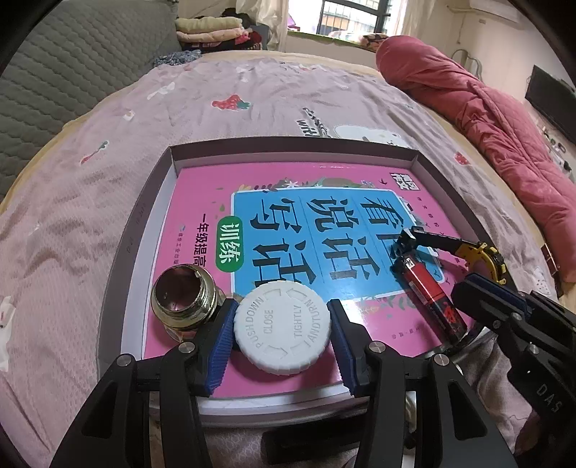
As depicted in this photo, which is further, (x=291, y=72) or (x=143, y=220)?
(x=291, y=72)

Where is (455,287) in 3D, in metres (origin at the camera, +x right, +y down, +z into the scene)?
(0.106, 0.025, 0.106)

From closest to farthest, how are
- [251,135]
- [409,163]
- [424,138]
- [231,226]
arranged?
[231,226] < [409,163] < [251,135] < [424,138]

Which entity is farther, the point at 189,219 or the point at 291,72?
the point at 291,72

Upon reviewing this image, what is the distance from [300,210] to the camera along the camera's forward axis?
183 mm

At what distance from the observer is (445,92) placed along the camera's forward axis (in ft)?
1.794

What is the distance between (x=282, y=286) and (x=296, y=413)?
0.215ft

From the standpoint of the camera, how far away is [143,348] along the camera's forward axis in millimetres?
104

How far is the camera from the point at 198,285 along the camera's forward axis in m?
0.103

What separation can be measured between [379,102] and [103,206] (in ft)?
1.896

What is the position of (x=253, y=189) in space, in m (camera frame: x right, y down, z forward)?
(-0.028, -0.053, 0.197)

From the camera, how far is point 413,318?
0.428ft

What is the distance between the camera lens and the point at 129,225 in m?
0.127

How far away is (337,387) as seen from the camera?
10.4 centimetres

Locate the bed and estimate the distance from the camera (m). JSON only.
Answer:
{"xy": [252, 104], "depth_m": 0.341}

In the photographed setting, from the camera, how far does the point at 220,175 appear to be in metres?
0.205

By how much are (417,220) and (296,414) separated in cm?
19.8

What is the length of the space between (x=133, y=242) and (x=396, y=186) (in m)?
0.259
